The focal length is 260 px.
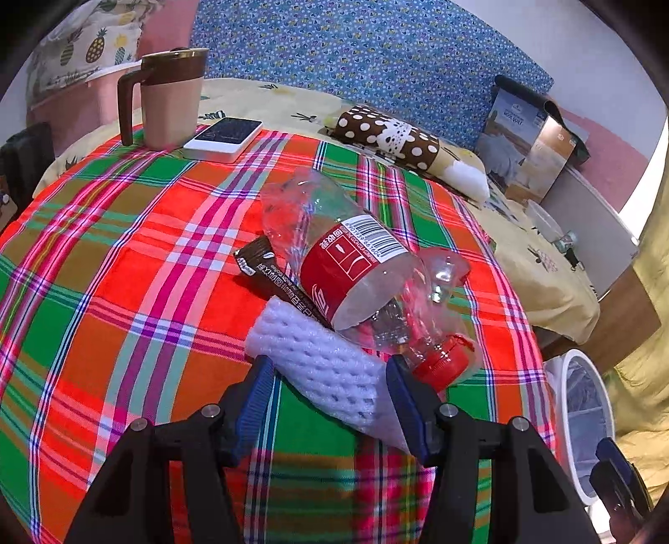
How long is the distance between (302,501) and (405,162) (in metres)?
0.717

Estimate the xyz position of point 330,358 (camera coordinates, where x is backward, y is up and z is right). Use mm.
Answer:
(-116, -30, -1)

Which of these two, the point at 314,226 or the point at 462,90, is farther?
the point at 462,90

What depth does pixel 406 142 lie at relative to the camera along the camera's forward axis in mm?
571

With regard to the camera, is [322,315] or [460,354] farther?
[322,315]

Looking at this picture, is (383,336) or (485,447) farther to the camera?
(383,336)

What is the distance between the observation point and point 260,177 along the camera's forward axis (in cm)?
22.9

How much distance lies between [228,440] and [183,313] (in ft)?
0.294

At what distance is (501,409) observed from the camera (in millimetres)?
153

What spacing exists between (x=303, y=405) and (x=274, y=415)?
0.016 metres

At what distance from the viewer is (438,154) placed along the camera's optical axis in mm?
573

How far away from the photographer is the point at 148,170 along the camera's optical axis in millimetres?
193

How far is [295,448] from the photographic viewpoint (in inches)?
4.26

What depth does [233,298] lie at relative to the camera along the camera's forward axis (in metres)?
0.147

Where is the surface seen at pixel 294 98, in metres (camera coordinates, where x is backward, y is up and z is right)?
(-0.810, 0.782, -0.151)

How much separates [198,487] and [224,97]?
3.415 feet

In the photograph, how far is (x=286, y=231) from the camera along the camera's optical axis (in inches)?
5.44
